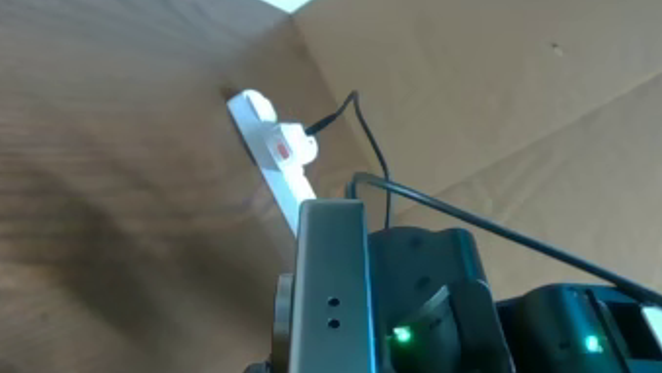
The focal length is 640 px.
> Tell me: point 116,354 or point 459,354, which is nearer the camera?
point 459,354
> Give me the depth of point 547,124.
1021 millimeters
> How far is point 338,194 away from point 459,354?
632 millimeters
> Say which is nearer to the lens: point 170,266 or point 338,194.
point 170,266
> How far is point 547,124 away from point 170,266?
729 millimeters
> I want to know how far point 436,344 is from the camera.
277 millimeters
